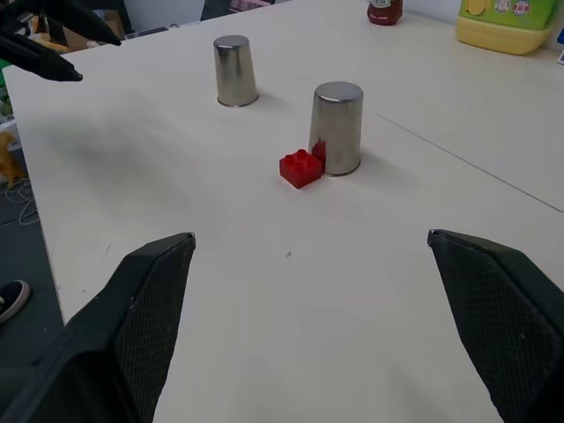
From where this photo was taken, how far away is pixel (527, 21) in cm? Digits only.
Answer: 53.2
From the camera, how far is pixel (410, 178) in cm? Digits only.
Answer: 34.1
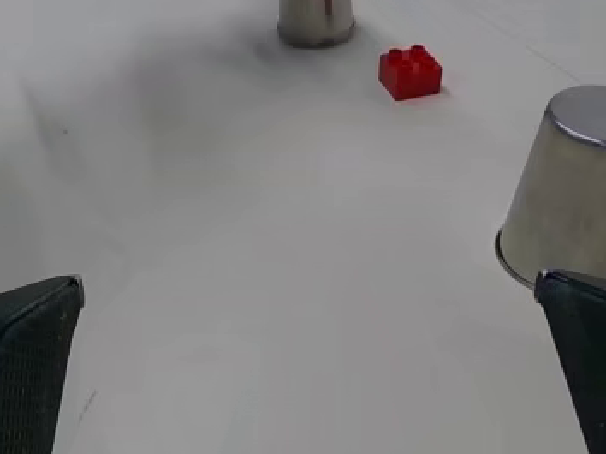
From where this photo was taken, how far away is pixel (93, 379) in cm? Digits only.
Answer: 28.4
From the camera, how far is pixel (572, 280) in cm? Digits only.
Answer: 10.0
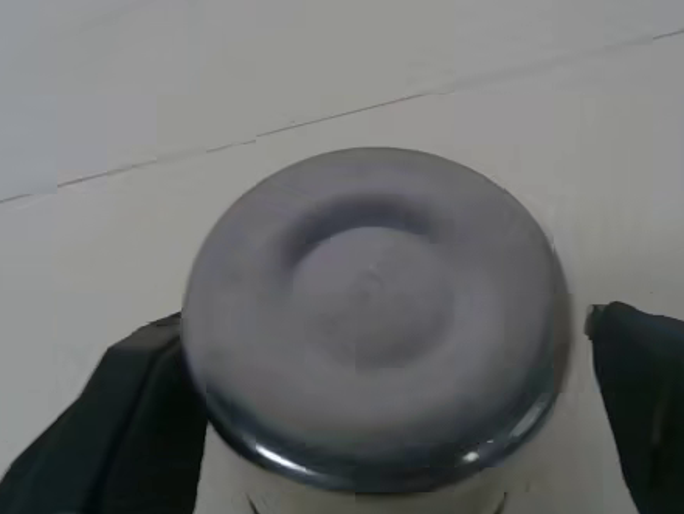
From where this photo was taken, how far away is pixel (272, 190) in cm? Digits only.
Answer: 8.4
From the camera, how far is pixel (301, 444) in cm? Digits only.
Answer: 6.6
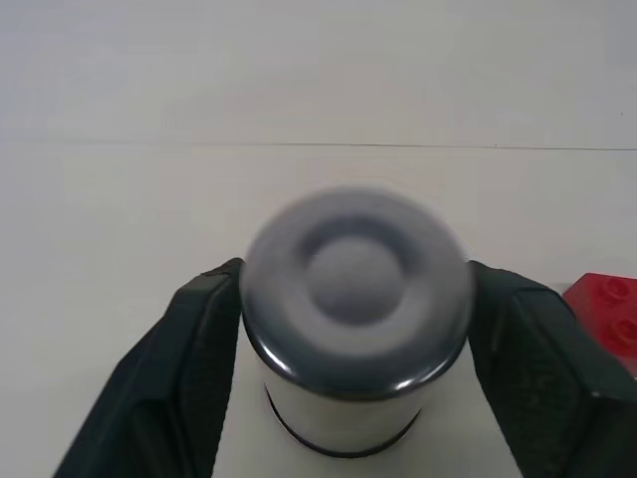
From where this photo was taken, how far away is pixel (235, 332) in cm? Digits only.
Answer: 8.3
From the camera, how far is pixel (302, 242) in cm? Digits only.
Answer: 8.3
